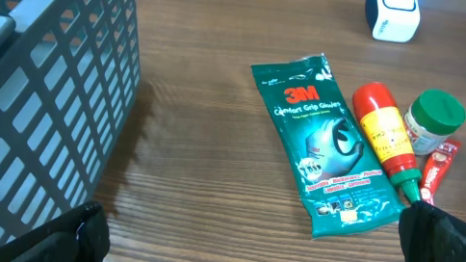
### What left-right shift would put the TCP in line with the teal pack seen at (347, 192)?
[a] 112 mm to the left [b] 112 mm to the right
[b]

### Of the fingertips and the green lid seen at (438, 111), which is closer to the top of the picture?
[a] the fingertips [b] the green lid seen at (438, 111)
[b]

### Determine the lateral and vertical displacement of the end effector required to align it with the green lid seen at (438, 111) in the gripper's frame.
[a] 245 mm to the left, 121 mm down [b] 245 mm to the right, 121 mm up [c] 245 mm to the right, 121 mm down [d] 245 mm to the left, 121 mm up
[c]

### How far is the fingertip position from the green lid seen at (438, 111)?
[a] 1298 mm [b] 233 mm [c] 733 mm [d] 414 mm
[d]

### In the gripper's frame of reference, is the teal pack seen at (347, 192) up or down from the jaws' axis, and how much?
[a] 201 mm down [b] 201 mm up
[a]

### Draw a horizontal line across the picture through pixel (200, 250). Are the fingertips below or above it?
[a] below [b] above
[b]

